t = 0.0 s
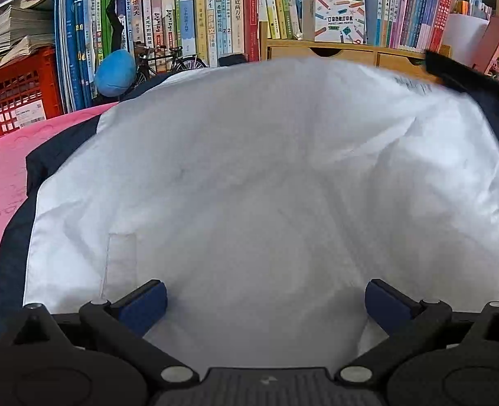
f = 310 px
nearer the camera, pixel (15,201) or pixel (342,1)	pixel (15,201)
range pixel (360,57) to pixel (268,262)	53.7 cm
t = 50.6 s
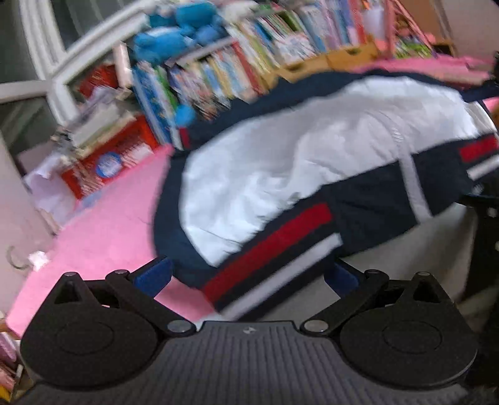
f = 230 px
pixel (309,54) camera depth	59.3 cm
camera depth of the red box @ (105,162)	61.7 cm
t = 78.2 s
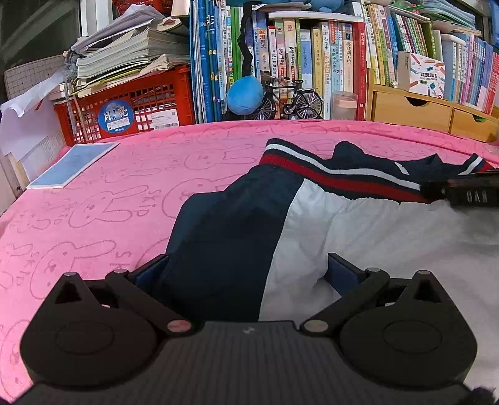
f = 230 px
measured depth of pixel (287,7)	33.3 cm
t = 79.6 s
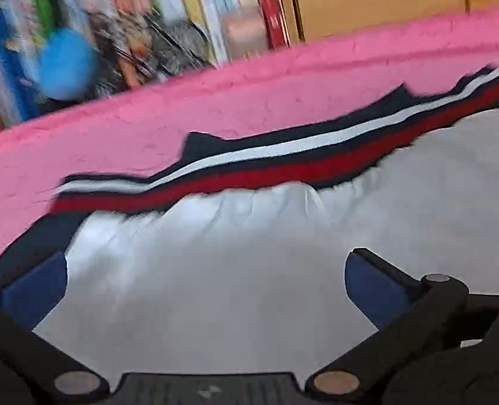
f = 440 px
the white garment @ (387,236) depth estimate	18.3 cm
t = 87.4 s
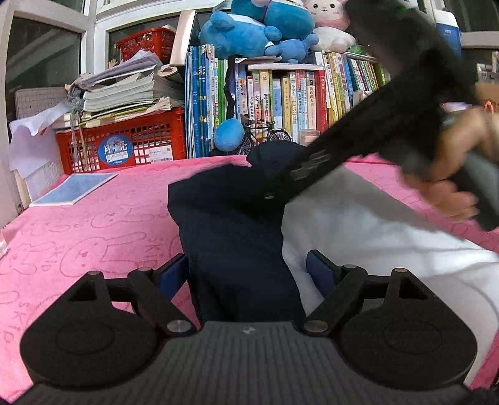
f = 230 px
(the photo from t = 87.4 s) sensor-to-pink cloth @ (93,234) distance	23.8 cm
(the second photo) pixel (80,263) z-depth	23.9 cm
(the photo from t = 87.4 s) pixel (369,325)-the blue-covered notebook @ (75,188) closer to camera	pixel (369,325)
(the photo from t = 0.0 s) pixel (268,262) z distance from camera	15.2 cm
